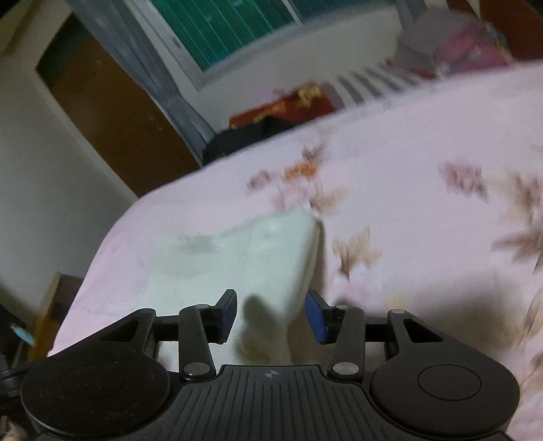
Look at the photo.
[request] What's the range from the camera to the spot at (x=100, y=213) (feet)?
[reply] The estimated depth of the spot at (x=100, y=213) from the camera is 6.5 feet.
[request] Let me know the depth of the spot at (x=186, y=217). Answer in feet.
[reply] From the lens, the spot at (x=186, y=217) is about 1.3 feet away.
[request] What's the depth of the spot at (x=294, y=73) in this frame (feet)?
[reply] From where the picture was taken, the spot at (x=294, y=73) is about 4.9 feet away.
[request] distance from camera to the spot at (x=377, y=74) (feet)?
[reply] Seen from the camera, the spot at (x=377, y=74) lies at a depth of 4.0 feet.
